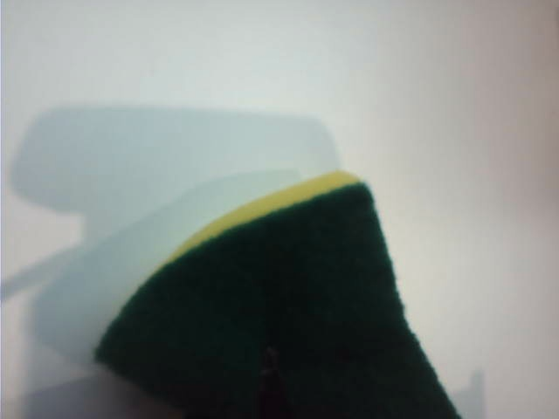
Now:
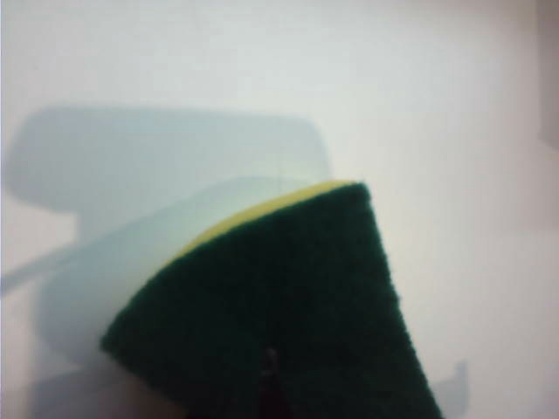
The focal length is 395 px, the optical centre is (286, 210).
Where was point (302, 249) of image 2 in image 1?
moved
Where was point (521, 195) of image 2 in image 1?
out of view
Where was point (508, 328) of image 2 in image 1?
out of view
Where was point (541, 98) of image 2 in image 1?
out of view
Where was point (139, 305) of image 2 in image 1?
on the gripper
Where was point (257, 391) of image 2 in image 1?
on the gripper
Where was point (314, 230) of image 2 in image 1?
moved
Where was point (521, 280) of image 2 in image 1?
out of view
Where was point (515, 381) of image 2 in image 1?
out of view
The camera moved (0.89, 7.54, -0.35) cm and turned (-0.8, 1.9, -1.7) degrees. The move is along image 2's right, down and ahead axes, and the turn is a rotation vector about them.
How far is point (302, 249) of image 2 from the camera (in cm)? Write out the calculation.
Same point in image 1: it moved, so can't triangulate
Estimated depth ≈ 9.0 cm
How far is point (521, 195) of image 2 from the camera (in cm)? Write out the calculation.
Same point in image 1: out of view, so can't triangulate
Estimated depth ≈ 16.5 cm
